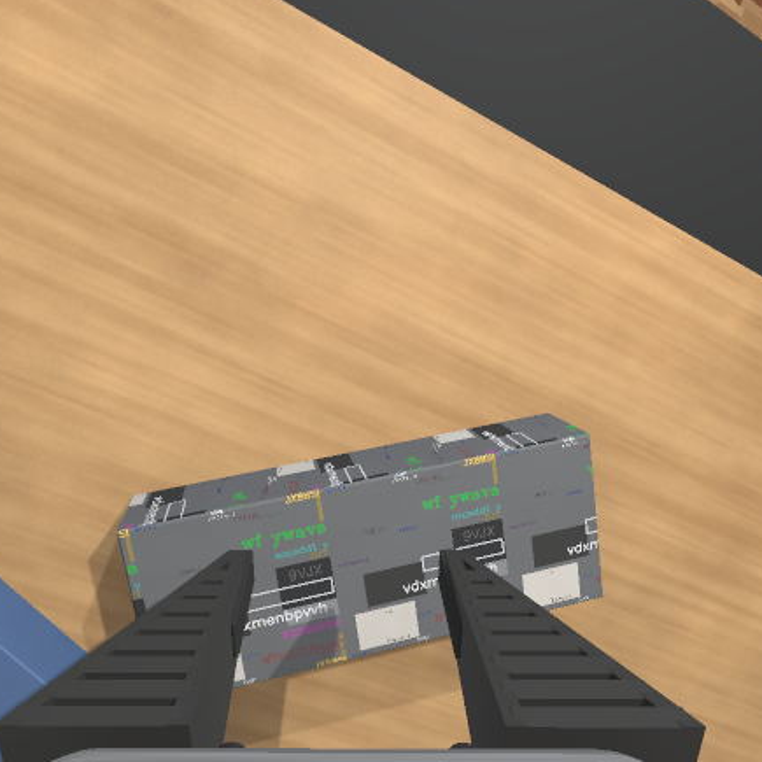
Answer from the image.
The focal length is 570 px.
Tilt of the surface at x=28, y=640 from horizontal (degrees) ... 90
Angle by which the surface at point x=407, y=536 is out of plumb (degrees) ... 90
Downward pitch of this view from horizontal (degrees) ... 72
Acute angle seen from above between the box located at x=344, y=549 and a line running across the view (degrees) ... 8
